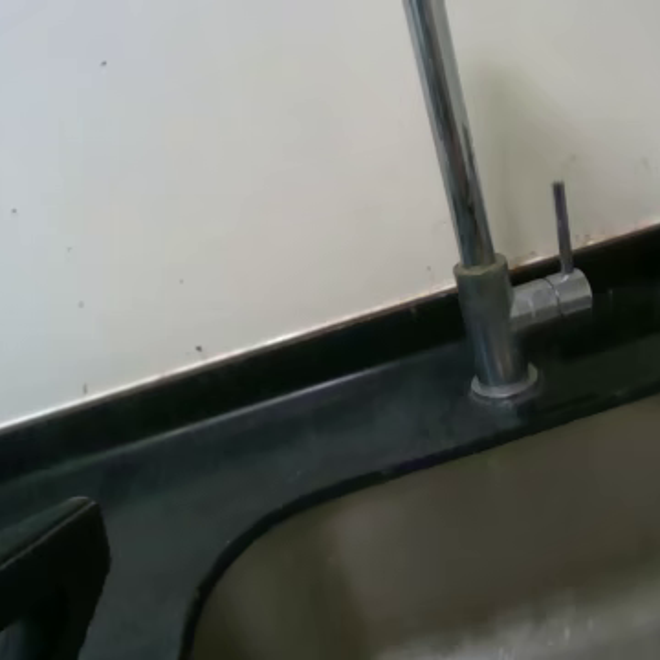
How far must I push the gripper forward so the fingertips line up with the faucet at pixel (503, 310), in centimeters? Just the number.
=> 30.3
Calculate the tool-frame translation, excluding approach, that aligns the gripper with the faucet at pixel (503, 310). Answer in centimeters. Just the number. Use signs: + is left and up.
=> [-6.7, -10.4]
